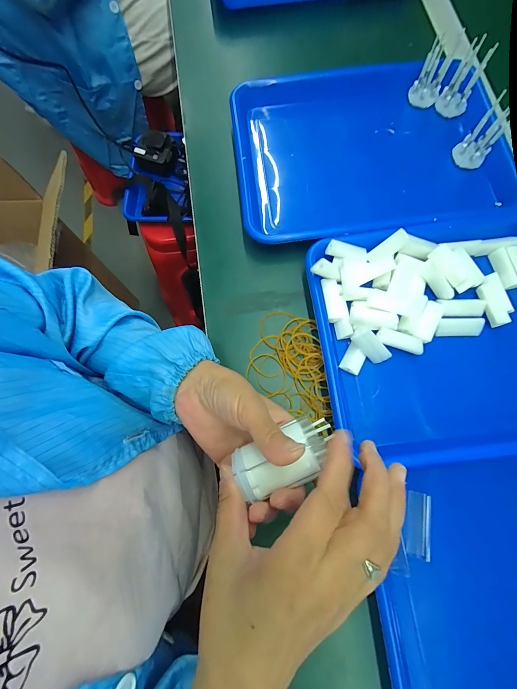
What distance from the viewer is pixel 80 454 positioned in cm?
20.0

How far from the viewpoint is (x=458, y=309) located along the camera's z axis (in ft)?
1.077

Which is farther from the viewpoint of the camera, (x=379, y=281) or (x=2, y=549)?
(x=379, y=281)

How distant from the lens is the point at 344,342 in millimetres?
341

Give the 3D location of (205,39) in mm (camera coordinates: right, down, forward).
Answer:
(-80, -455, 456)

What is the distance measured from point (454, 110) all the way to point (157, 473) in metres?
0.573

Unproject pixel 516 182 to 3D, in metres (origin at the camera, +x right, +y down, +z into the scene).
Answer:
(0.306, -0.192, 0.363)

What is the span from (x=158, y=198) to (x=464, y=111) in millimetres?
552

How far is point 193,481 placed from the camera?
0.350 metres

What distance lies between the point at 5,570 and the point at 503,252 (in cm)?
49.5

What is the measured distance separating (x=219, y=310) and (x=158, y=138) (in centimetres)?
55.8

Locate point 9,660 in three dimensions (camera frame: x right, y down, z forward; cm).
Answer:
(-12.4, 15.7, 15.2)

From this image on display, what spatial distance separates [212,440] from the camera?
0.808 ft

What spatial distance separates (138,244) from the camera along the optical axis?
4.851 feet

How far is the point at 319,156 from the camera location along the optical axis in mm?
420

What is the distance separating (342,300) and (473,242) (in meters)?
0.166

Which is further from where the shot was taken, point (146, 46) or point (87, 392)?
point (146, 46)

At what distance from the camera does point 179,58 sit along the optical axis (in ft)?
1.488

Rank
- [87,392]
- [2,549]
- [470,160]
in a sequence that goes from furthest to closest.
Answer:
[470,160]
[87,392]
[2,549]

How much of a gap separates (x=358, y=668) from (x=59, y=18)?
3.821 feet

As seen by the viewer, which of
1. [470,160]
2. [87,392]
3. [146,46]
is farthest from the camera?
[146,46]

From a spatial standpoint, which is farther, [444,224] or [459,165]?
[459,165]

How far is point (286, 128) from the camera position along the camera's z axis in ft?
1.369
